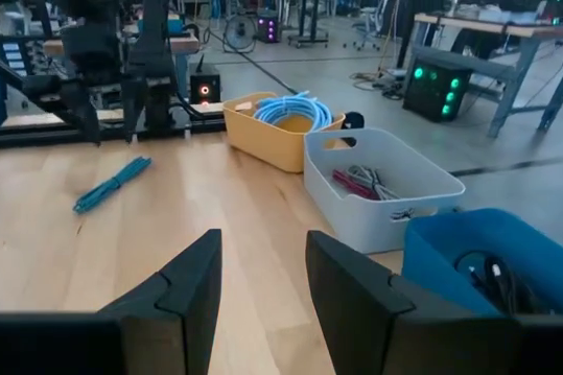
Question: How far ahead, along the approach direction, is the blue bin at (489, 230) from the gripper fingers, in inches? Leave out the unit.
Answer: 9.5

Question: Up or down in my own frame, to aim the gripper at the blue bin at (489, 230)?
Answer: down

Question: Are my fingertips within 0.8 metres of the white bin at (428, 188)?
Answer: yes

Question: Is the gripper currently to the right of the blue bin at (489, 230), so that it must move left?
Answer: no

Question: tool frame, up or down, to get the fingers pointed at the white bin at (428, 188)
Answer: down

